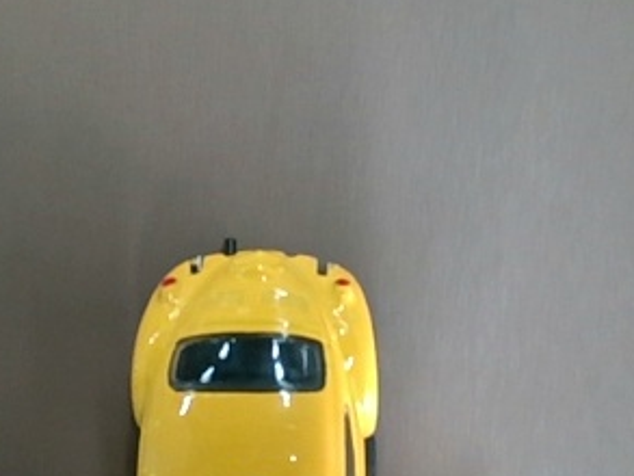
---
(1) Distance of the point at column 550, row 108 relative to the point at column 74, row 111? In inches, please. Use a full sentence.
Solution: In the real scene, the point at column 74, row 111 and the point at column 550, row 108 are separated by 3.8 inches, point to point.
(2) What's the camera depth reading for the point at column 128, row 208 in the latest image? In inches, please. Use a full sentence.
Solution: The point at column 128, row 208 in the latest image appears at a camera distance of 6.6 inches.
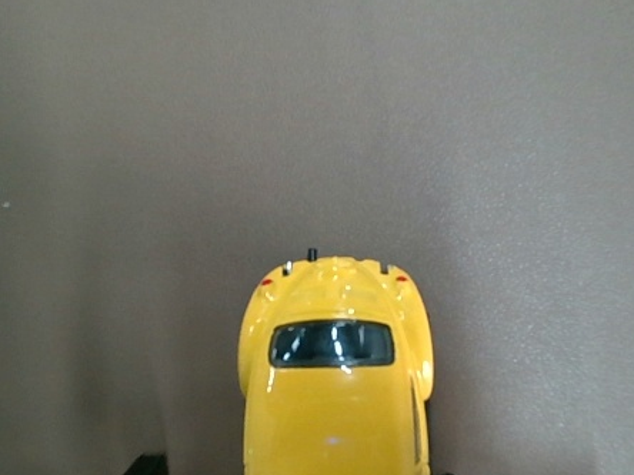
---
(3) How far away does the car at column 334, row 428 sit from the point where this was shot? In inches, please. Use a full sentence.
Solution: From where the picture was taken, the car at column 334, row 428 is about 4.3 inches away.
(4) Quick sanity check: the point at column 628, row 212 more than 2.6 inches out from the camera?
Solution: yep
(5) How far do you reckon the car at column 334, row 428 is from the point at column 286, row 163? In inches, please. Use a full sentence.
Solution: The segment joining the car at column 334, row 428 and the point at column 286, row 163 has a length of 2.9 inches.
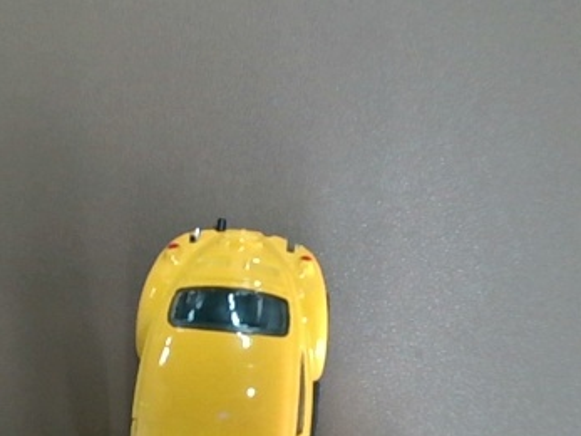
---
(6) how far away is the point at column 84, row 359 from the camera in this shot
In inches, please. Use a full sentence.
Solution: The point at column 84, row 359 appears at a camera distance of 6.5 inches.
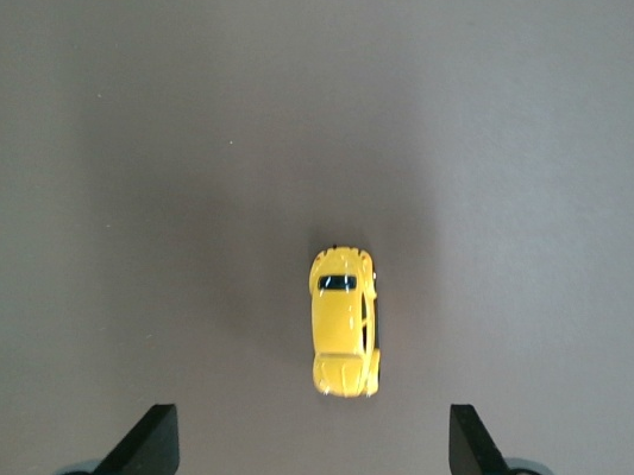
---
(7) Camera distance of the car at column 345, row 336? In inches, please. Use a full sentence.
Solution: Measured from the camera, the car at column 345, row 336 is 11.8 inches away.
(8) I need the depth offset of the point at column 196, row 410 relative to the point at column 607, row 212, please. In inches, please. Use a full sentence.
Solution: The depth of the point at column 196, row 410 minus the depth of the point at column 607, row 212 comes out to 3.5 inches.
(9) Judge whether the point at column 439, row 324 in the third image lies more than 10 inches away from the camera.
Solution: nope
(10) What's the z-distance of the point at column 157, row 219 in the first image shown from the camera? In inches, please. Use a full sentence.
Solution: Measured from the camera, the point at column 157, row 219 in the first image shown is 6.6 inches away.
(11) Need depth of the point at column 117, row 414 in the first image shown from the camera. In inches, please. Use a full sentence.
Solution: The distance between the camera and the point at column 117, row 414 in the first image shown comes out to 6.5 inches.
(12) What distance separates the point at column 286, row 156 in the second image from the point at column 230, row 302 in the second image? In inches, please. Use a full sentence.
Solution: distance from the point at column 286, row 156 in the second image to the point at column 230, row 302 in the second image is roughly 1.7 inches
